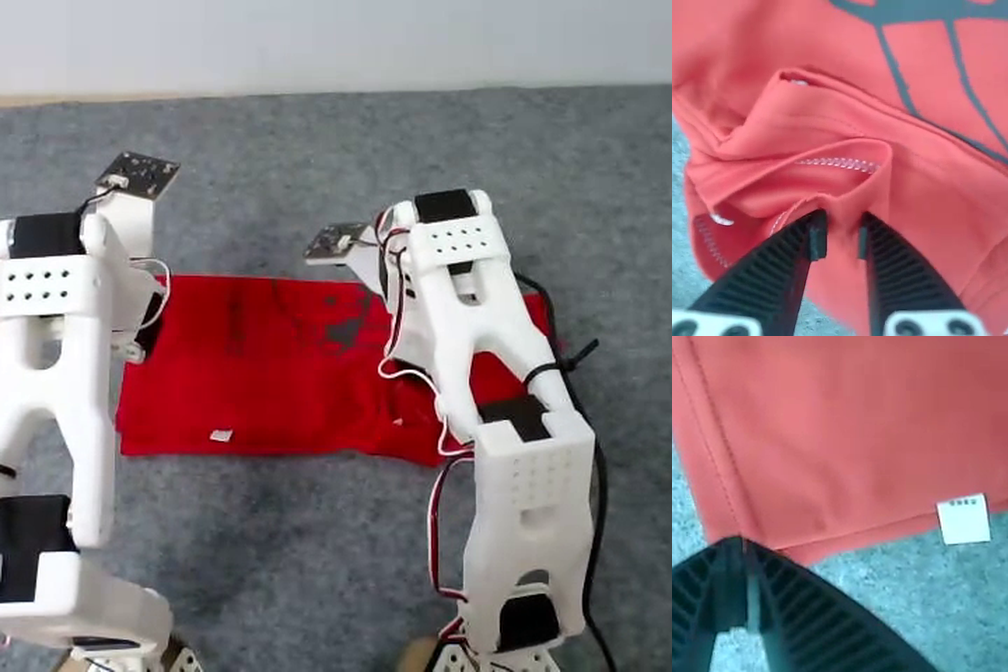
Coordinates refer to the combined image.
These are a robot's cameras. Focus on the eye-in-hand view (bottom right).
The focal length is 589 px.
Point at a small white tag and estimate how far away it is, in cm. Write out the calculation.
Position in the image: (962, 519)
Edges: (941, 526), (987, 517)
Size in the image = sqrt((987 - 941)^2 + (526 - 517)^2) = 47 px
True size: about 1.5 cm
Depth = focal length * true size / size in the image = 589 * 1.5 / 47 = 18.8 cm
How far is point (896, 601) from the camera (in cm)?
21.9
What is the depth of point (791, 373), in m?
0.184
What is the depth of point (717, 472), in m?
0.195
